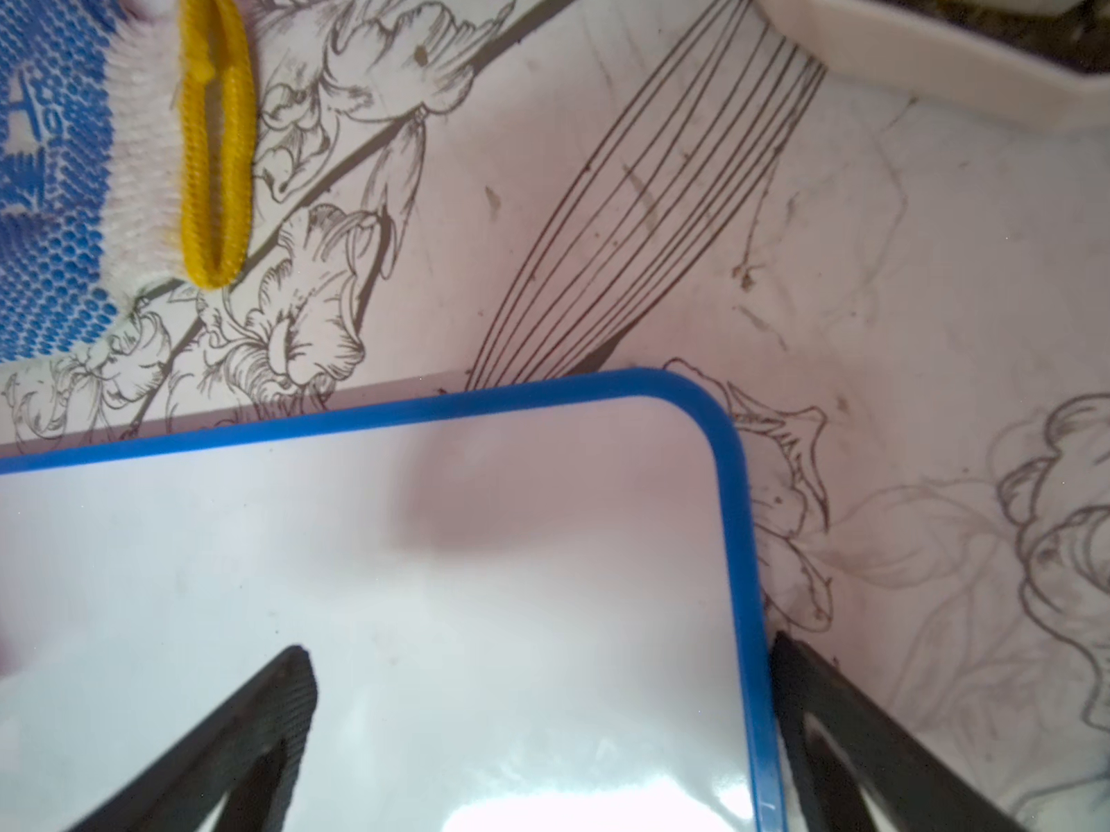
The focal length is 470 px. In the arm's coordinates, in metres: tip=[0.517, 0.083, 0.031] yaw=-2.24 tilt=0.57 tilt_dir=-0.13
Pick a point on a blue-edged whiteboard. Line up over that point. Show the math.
Blue-edged whiteboard: pixel (499, 556)
Where the gripper would land: (566, 639)
Error right in the picture ≈ -0.017 m
Error up in the picture ≈ 0.017 m
Picture right, in the arm's axes = (cos(yaw), sin(yaw)) = (cos(-2.24), sin(-2.24)) = (-0.620, -0.784)
Picture up, in the arm's axes = (-sin(yaw), cos(yaw)) = (0.784, -0.620)
Move = error right × picture right + error up × picture up = -0.017 × (-0.620, -0.784) + 0.017 × (0.784, -0.620) = (0.024, 0.003) m
Goal = tip + move = (0.517, 0.083) + (0.024, 0.003) = (0.541, 0.086) m
Distance to move = √(0.024² + 0.003²) = 0.024 m
Lined up before the move (within 0.02 m)? 0.024 ≥ 0.02, so no
